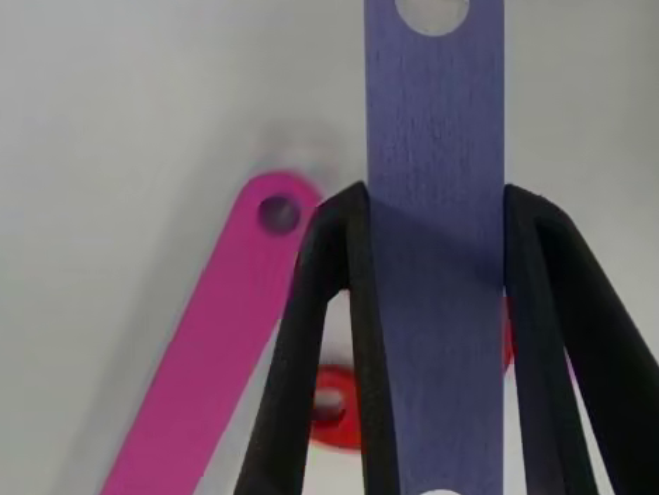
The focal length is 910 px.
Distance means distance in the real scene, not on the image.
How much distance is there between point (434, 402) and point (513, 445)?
0.094 meters

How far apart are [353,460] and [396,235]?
0.114m

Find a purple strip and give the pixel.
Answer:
(433, 108)

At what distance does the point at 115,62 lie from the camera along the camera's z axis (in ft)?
0.676

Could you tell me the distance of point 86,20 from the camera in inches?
8.04

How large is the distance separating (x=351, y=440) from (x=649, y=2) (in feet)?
0.402

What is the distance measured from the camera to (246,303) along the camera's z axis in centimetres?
20.5

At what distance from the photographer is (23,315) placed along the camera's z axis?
8.61 inches

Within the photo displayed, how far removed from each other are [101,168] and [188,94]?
26 millimetres

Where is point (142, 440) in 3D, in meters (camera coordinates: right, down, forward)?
(-0.043, 0.045, 0.213)

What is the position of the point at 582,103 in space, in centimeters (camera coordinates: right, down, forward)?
(5.9, -3.3, 20.7)

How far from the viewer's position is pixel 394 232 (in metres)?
0.126

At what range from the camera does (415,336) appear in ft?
0.422

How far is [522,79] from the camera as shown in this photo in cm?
20.6

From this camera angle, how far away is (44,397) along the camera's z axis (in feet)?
0.731
